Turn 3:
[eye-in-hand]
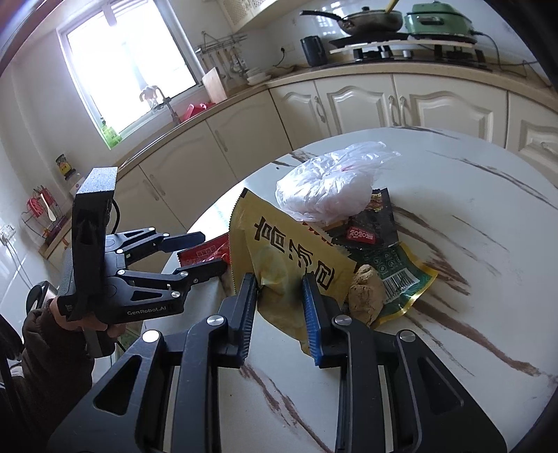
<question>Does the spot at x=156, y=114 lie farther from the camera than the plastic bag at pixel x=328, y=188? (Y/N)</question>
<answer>Y</answer>
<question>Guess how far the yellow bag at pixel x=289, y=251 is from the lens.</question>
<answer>12.0 cm</answer>
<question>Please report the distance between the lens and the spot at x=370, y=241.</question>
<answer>15.7 cm</answer>
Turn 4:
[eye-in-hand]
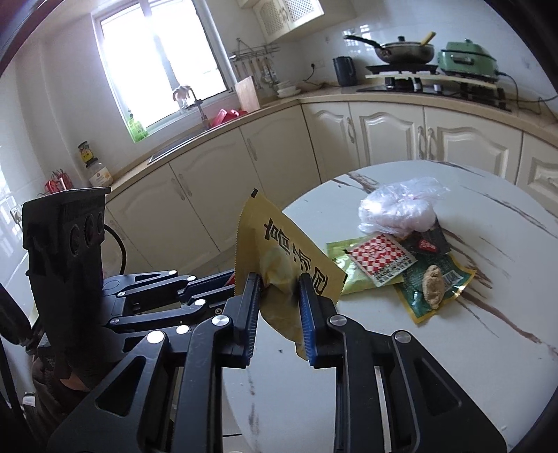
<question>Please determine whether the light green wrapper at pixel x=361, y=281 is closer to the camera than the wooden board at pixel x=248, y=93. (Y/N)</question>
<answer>Y</answer>
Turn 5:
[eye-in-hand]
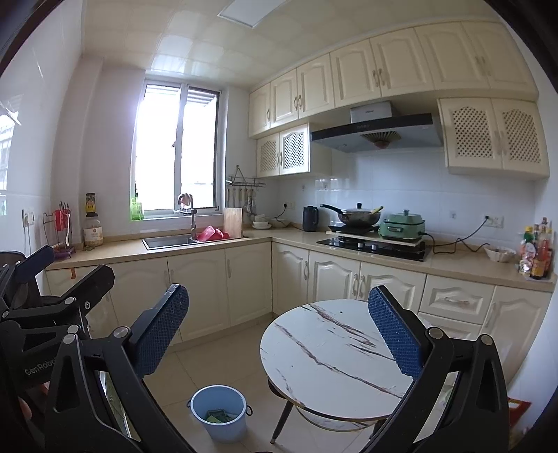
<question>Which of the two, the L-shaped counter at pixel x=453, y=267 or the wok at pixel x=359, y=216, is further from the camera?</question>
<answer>The wok</answer>
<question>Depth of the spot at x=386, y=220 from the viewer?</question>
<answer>119.1 cm</answer>
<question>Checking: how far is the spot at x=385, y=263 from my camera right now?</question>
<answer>108.6 cm</answer>
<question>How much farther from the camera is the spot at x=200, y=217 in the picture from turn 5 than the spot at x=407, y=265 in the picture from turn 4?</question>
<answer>176.0 cm</answer>
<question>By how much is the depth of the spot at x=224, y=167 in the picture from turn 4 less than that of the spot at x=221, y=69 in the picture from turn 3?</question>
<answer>22.5 cm</answer>
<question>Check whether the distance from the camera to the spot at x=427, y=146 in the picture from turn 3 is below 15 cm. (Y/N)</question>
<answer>N</answer>
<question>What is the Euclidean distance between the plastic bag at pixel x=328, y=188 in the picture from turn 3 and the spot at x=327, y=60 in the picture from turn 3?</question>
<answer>155.5 cm</answer>
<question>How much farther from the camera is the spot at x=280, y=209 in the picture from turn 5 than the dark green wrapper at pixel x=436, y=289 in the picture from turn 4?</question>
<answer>240.6 cm</answer>
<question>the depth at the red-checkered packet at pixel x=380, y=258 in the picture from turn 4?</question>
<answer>21.6 cm</answer>
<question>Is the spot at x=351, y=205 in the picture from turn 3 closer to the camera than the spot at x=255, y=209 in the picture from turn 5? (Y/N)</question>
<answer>Y</answer>
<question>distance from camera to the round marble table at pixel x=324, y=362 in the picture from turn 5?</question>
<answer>46.9 cm</answer>
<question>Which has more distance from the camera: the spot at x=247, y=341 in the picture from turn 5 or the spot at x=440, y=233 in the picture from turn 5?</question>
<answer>The spot at x=247, y=341 in the picture from turn 5</answer>
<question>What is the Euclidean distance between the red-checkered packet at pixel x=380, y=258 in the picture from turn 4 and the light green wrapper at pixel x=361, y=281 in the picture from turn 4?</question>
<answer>3.4 cm</answer>
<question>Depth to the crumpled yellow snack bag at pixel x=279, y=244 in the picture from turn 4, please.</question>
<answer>12.2 cm</answer>
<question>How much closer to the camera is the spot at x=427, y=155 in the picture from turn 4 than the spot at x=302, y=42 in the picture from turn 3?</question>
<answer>40.3 cm</answer>
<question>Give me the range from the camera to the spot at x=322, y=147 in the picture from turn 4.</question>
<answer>131.7 cm</answer>
